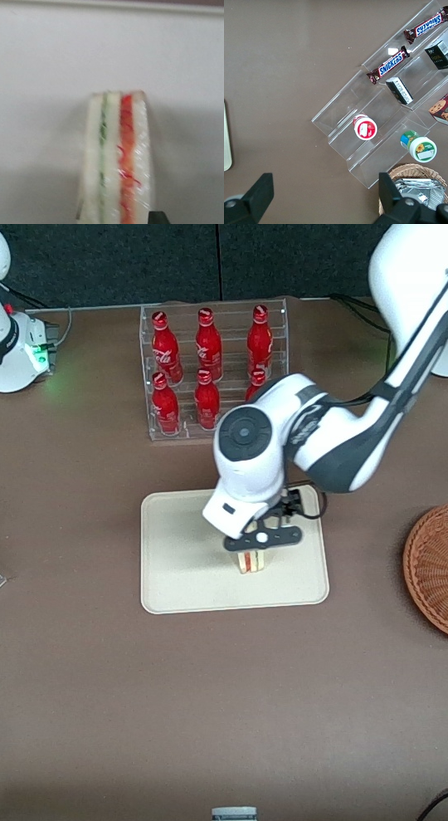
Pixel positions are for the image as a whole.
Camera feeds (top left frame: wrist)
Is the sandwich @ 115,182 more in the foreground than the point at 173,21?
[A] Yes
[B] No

[A] Yes

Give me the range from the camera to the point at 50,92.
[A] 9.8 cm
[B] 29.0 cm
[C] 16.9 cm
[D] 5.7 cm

[B] 29.0 cm

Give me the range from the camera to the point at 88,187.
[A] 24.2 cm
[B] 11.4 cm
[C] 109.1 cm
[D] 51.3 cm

[A] 24.2 cm

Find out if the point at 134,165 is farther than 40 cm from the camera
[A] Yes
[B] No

[B] No

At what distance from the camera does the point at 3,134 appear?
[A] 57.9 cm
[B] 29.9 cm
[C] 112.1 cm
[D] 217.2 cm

[B] 29.9 cm

